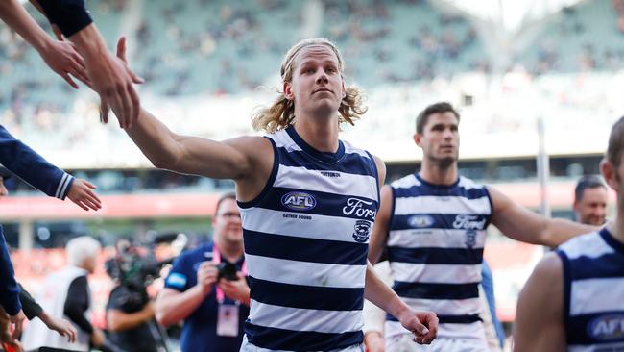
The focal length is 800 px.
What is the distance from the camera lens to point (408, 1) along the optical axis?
115ft

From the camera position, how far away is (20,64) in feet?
108

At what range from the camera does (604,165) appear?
249 centimetres

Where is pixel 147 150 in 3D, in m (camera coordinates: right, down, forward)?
(-0.56, -0.09, 2.74)

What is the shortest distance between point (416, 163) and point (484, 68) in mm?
5022

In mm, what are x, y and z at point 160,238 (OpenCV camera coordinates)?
(-1607, 668, 8547)

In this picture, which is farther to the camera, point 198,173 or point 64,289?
point 64,289

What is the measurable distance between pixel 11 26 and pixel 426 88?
81.7 feet

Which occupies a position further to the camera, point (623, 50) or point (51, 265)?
point (623, 50)

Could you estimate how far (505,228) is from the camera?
521 centimetres

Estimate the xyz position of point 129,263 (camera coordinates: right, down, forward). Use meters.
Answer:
(-1.96, 0.93, 8.62)

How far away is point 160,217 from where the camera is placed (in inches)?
1059

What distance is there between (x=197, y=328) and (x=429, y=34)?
28.7m

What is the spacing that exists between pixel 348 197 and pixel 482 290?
2.66 m

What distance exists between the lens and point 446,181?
5395mm

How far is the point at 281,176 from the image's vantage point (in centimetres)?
332

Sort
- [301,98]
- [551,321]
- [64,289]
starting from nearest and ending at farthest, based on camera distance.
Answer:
[551,321]
[301,98]
[64,289]

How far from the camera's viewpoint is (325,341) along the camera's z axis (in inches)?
128

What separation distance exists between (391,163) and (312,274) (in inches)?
945

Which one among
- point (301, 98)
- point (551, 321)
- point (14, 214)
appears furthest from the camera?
point (14, 214)

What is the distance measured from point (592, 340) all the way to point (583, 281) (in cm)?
18

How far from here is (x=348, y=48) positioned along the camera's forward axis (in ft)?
107

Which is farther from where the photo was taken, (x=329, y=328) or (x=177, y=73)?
(x=177, y=73)
